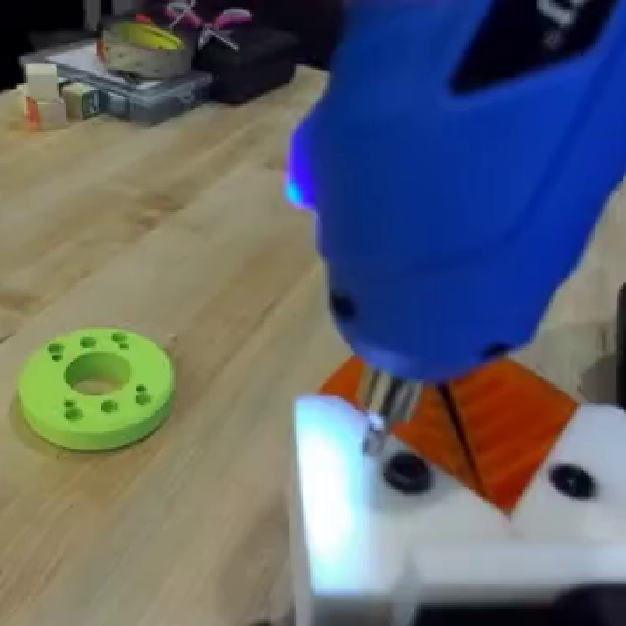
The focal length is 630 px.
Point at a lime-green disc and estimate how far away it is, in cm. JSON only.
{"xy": [103, 359], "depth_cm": 38.7}
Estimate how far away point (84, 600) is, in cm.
28.4
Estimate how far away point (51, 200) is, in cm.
56.3
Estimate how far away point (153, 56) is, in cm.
71.9
